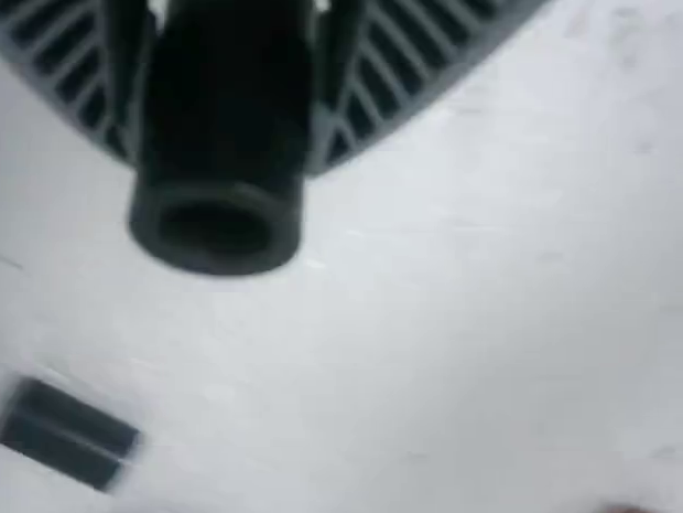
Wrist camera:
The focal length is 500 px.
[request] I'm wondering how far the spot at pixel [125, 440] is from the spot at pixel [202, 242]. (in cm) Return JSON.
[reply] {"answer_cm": 21.6}
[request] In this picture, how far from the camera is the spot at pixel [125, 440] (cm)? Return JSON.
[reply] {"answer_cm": 24.0}
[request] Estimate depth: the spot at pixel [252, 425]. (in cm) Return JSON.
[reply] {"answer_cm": 23.6}
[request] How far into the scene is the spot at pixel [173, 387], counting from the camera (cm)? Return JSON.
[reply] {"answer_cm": 24.9}
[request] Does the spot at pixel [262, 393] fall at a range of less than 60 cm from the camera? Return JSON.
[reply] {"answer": true}
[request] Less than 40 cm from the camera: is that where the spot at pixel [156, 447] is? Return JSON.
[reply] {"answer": true}
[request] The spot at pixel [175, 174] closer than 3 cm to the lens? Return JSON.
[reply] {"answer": false}
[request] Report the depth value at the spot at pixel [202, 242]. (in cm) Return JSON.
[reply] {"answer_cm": 6.3}
